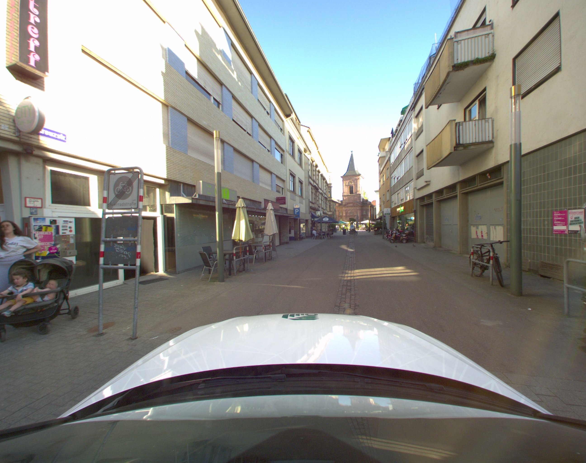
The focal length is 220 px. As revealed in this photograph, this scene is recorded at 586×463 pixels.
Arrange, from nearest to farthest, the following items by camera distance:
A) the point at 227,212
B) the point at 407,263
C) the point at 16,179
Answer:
the point at 16,179, the point at 407,263, the point at 227,212

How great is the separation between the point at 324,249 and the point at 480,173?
943 cm

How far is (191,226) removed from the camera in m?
8.47

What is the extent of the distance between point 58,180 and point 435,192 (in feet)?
57.5

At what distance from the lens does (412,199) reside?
19.4 metres

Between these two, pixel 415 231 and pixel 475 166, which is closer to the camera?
pixel 475 166

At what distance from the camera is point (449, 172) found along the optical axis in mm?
12034

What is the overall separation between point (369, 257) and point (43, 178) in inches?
448

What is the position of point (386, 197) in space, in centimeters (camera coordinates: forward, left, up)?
(3624, -1476, 527)

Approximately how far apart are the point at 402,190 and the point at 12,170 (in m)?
26.0

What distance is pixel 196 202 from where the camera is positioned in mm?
7696

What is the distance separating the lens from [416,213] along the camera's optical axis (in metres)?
18.5

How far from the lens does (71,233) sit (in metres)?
4.83

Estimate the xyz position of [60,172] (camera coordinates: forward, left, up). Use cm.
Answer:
(504, 543, 132)

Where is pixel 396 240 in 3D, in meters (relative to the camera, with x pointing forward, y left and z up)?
(19.62, -8.87, -0.88)

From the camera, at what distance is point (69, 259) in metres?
3.90

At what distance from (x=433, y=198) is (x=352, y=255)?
7411 mm

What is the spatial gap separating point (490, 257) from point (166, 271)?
975 cm

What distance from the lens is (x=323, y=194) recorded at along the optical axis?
4967 centimetres

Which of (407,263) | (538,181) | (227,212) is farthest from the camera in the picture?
(227,212)

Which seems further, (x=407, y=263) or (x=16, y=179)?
(x=407, y=263)

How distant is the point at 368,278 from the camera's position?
6.66 meters

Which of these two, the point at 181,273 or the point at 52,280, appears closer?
the point at 52,280
